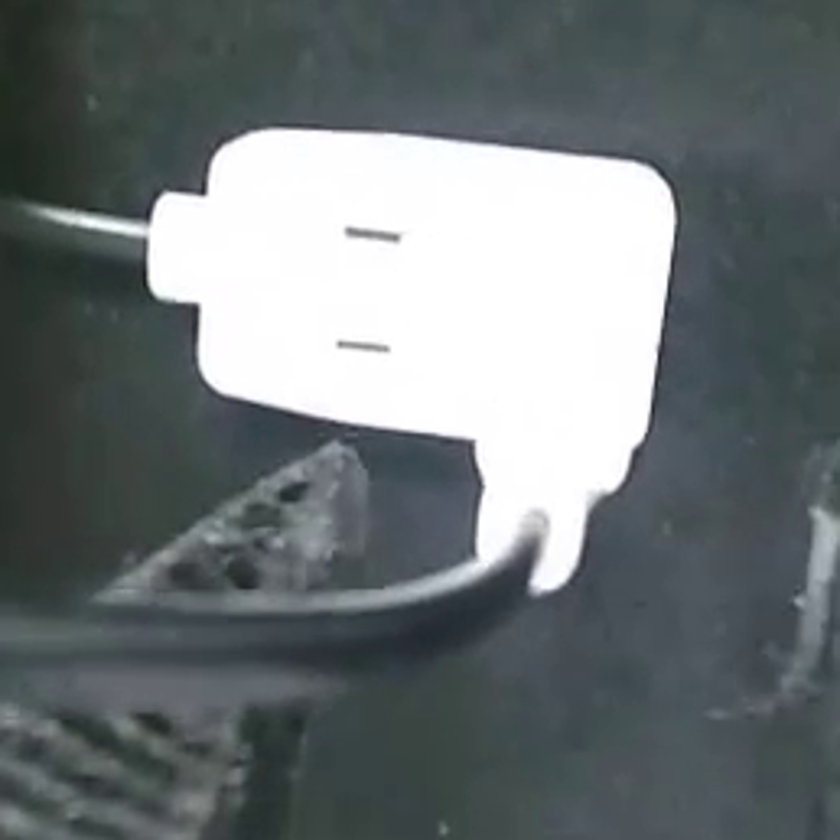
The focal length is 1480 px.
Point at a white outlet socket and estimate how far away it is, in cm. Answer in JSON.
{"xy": [428, 291], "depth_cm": 15.4}
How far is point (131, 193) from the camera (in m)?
0.17
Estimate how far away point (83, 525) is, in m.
0.18
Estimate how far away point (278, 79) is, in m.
0.17
